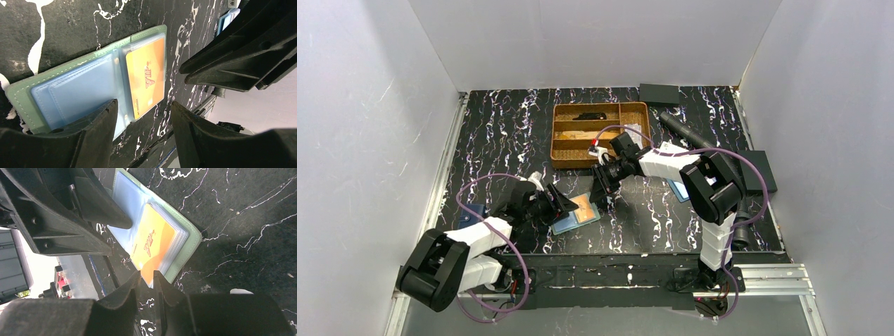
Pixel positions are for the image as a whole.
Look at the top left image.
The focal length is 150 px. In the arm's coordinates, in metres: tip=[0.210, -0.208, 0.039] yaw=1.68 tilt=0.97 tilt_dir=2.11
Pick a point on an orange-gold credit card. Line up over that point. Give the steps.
Orange-gold credit card: pixel (145, 77)
Spot straight below the gripper: (129, 97)
Error right in the picture ≈ 0.023 m
Error up in the picture ≈ 0.015 m
Picture right, in the arm's axes = (cos(yaw), sin(yaw)) = (cos(1.68), sin(1.68)) = (-0.109, 0.994)
Picture up, in the arm's axes = (-sin(yaw), cos(yaw)) = (-0.994, -0.109)
Move = error right · picture right + error up · picture up = 0.023 · (-0.109, 0.994) + 0.015 · (-0.994, -0.109) = (-0.017, 0.021) m
Goal = tip + move = (0.210, -0.208) + (-0.017, 0.021) = (0.193, -0.187) m
Distance to move = √((-0.017)² + 0.021²) = 0.027 m
Lined up already (within 0.02 m)? 0.027 ≥ 0.02, so no
